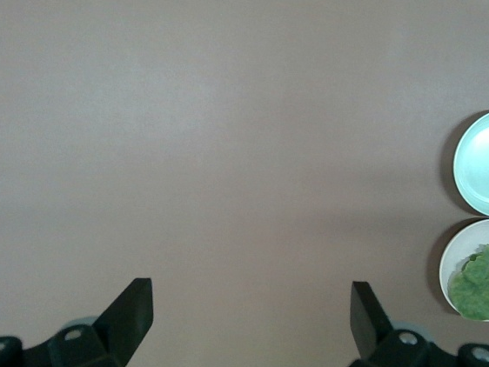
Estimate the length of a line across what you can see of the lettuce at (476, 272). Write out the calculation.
Real span ≈ 13.7 cm
Opposite edges: (472, 319), (479, 246)
Span in pixels = √((479 − 472)² + (319 − 246)²) = 73 px
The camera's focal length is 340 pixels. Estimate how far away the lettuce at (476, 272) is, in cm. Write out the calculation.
Distance = focal length × real span / span in pixels = 340 × 13.7 / 73 = 63.8 cm
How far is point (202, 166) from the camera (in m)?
0.616
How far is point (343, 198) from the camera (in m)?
0.624
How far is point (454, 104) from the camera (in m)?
0.606
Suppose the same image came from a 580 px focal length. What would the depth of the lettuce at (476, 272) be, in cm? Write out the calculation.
Distance = focal length × real span / span in pixels = 580 × 13.7 / 73 = 108.8 cm
